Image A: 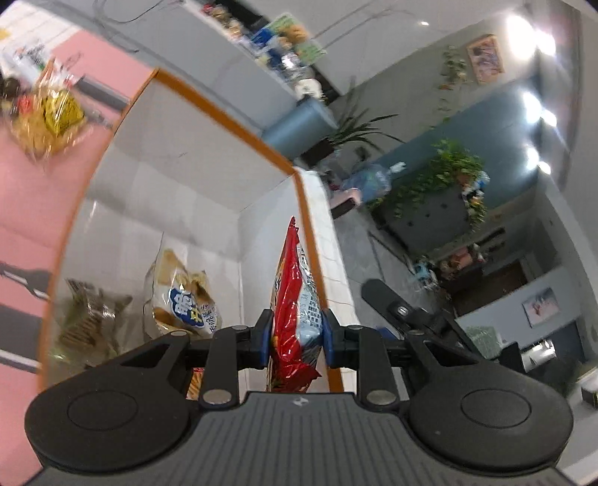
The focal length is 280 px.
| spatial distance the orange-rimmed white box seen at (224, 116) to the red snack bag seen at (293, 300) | 21.0 cm. |
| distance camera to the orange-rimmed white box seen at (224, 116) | 25.0 cm. |
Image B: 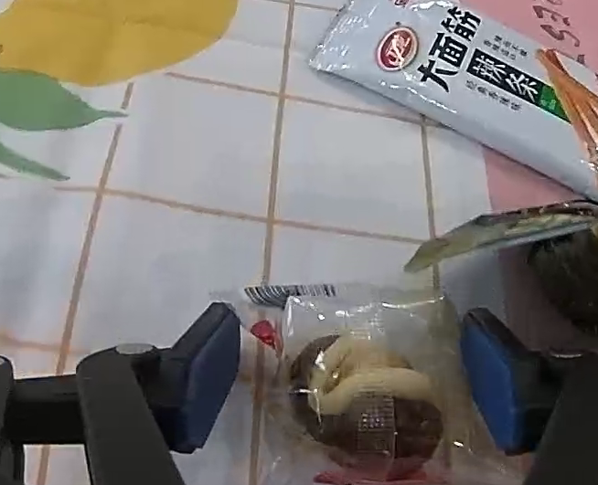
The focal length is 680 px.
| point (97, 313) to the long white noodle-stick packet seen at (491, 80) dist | 15.4 cm. |
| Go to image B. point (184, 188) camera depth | 19.5 cm. |
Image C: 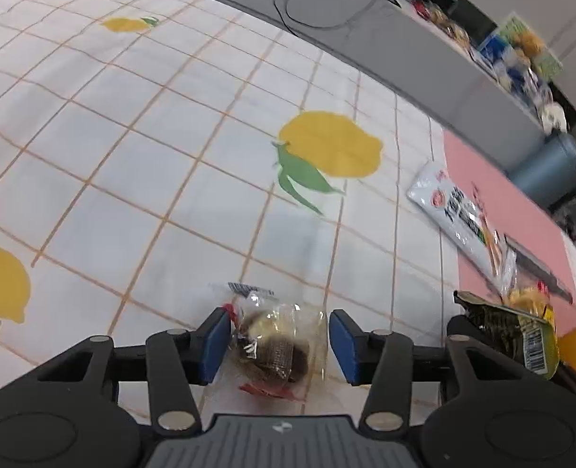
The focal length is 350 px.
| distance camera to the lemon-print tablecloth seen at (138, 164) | 18.8 cm. |
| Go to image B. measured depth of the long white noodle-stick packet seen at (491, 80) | 23.1 cm. |
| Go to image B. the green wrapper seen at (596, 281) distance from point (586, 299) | 1.0 cm. |
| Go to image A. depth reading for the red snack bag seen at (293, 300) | 13.2 cm. |
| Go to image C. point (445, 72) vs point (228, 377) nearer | Point (228, 377). |
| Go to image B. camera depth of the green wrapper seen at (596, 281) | 15.7 cm. |
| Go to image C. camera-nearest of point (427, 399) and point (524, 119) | Point (427, 399). |
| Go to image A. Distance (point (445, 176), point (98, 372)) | 276.0 cm. |
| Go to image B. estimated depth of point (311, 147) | 21.3 cm. |
